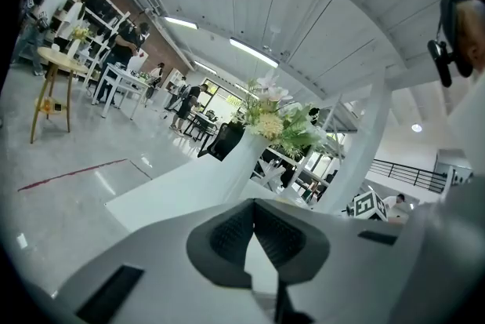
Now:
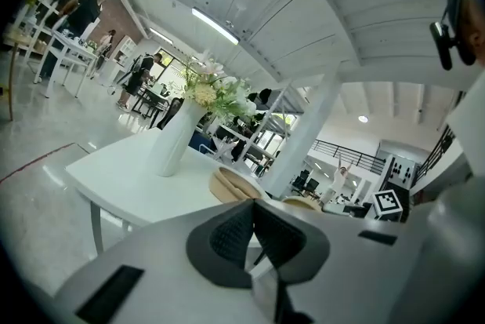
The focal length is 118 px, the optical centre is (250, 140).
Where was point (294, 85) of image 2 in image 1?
[343, 100]
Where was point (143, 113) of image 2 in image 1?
[194, 136]
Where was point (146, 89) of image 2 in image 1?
[196, 115]
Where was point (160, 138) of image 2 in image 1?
[220, 169]
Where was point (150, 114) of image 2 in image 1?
[200, 137]
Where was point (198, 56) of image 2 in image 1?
[260, 82]
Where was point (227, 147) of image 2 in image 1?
[276, 171]
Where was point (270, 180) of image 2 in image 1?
[323, 209]
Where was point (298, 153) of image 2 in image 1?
[355, 177]
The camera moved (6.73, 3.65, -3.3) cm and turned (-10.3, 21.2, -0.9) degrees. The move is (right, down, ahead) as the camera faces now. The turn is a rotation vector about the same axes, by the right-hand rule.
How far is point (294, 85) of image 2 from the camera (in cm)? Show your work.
In image 1: (343, 100)
Lens distortion: too large to triangulate
Depth by eye ≈ 242.3 cm
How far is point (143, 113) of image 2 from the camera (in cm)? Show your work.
In image 1: (194, 136)
Lens distortion: too large to triangulate
Depth by eye ≈ 257.6 cm
